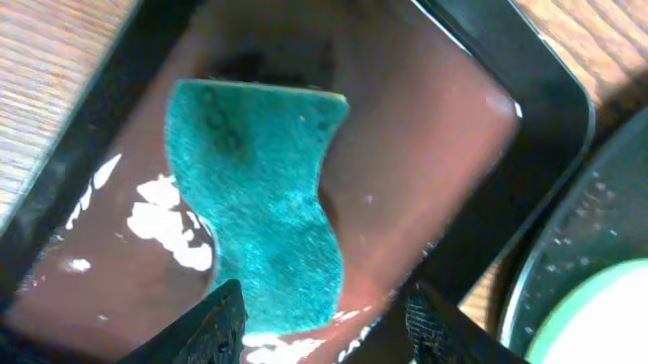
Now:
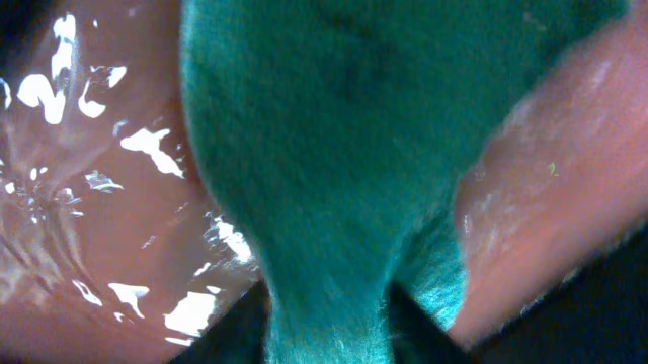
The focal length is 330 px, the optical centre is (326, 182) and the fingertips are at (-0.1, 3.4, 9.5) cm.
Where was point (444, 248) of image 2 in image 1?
[321, 256]
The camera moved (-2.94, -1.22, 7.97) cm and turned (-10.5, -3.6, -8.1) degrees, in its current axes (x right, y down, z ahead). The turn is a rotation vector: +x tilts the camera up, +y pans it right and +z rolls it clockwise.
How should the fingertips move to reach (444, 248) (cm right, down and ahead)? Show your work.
Same point in image 1: (321, 256)
Lens distortion: small
Corrected for the turn = (321, 256) rotated by (10.5, 3.6, 8.1) degrees = (336, 195)
Shift in x = 336 - 444 = -108 px
Pixels from centre = 336 - 326 = 10 px
Depth = (focal length * move right - pixels from centre * move ahead) / shift = (330 * (-2.94) - 10 * 7.97) / (-108) = (-970.2 - 79.7) / (-108) = -1049.9 / (-108) = 9.7 cm
Right of the camera = (x - centre x) * depth / focal length = (444 - 326) * 9.7 / 330 = 3.5 cm
Down from the camera = (y - centre y) * depth / focal length = (248 - 182) * 9.7 / 330 = 1.9 cm
Offset = (right, down, depth) - fingertips = (3.5, 1.9, 9.7) - (-0.1, 3.4, 9.5) = (3.6, -1.5, 0.2) cm
Between the fingers? maybe
